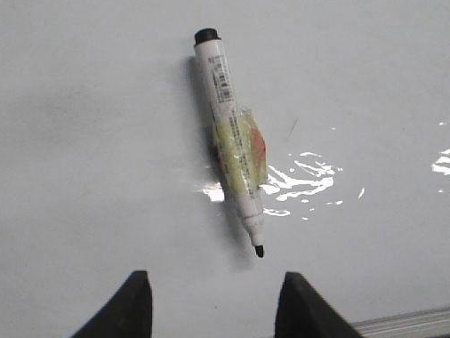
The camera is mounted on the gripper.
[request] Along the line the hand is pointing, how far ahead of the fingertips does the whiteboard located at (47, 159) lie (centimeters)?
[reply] 14.3
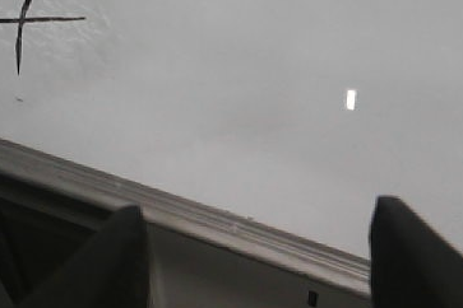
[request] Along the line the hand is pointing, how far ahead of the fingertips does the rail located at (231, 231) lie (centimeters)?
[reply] 19.4
